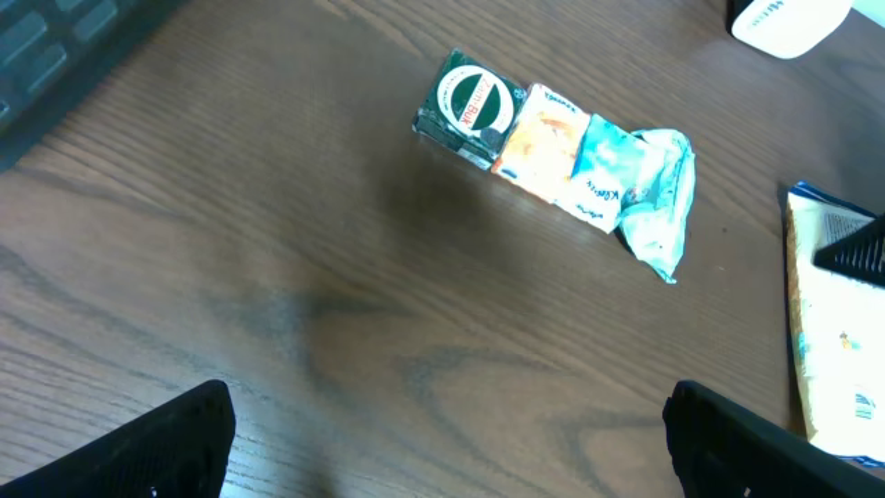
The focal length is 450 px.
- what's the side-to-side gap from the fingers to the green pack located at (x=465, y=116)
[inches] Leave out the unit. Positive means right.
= +0.5
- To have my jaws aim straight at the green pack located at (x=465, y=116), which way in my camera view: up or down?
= up
